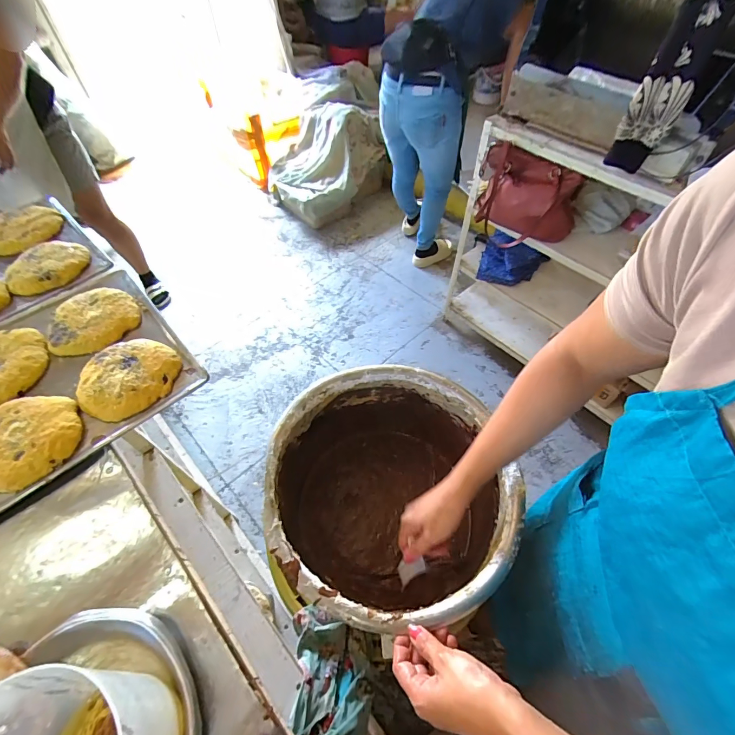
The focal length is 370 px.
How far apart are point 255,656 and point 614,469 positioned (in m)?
0.611

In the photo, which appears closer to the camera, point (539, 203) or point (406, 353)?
point (539, 203)

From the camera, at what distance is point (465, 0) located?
120.9cm

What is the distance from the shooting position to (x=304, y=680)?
541 mm

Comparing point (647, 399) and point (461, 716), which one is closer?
point (647, 399)

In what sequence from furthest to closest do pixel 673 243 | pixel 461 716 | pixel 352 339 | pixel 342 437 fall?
pixel 352 339, pixel 342 437, pixel 461 716, pixel 673 243

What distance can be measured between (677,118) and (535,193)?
1.135ft

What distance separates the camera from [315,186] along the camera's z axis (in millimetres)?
2136

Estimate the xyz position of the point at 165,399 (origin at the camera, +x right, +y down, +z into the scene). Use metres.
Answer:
(-0.282, 0.045, 0.519)

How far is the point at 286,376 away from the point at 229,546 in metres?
0.824

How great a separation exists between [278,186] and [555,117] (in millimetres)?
1662

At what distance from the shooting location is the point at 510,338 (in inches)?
60.08

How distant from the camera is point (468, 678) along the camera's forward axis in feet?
1.084

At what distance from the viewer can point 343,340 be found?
1723 mm

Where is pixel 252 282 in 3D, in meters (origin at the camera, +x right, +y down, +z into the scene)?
(-0.620, -0.459, 2.008)

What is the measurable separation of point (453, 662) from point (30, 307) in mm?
806

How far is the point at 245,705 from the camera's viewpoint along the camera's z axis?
1.115 ft

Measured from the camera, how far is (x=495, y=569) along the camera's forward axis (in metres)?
0.438

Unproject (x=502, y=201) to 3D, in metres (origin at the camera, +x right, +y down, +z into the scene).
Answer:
(0.403, -0.496, 1.111)

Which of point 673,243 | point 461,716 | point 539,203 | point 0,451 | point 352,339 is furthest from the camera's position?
point 352,339

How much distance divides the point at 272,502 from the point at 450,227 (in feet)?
6.879

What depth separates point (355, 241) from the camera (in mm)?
2175

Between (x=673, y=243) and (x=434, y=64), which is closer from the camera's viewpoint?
(x=673, y=243)
